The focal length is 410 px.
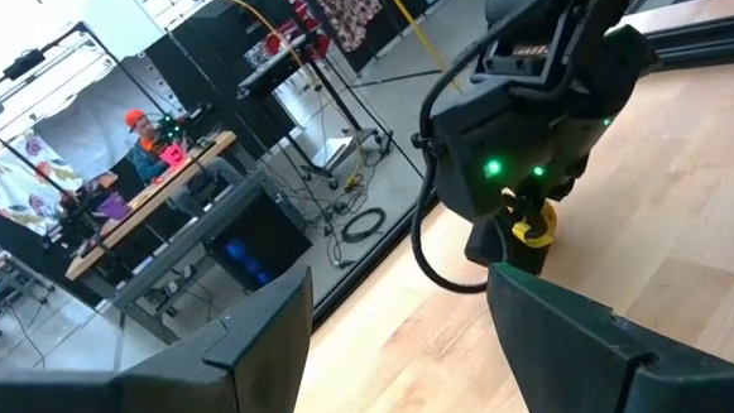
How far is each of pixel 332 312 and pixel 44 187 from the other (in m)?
3.88

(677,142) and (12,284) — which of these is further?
(12,284)

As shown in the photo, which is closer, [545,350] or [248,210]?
[545,350]

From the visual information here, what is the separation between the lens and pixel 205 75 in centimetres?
302.3

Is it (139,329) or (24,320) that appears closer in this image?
(139,329)

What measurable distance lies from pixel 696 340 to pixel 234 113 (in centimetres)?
324.3

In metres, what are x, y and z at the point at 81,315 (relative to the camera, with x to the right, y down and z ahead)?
(-3.212, 1.221, 4.478)

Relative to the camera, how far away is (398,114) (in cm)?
374.6

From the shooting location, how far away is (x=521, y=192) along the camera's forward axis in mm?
329

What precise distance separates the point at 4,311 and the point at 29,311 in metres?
0.21

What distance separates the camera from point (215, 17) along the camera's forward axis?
2.84m

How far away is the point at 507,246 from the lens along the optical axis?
1.038 feet

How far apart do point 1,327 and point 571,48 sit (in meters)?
5.72

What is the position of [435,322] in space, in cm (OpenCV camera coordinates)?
(7.2, 12.3, 43.0)

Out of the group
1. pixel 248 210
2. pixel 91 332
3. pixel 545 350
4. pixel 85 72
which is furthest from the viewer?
pixel 91 332

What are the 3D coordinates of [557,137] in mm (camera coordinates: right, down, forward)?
(122, -44, 264)

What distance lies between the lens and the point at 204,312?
2.88 metres

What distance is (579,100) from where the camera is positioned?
0.25 metres

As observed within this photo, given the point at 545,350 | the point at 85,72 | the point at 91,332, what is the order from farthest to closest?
the point at 91,332 → the point at 85,72 → the point at 545,350

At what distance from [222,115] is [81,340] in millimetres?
2877

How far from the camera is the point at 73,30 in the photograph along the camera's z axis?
9.918 feet

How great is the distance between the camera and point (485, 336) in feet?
1.25

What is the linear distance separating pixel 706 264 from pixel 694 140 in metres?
0.16
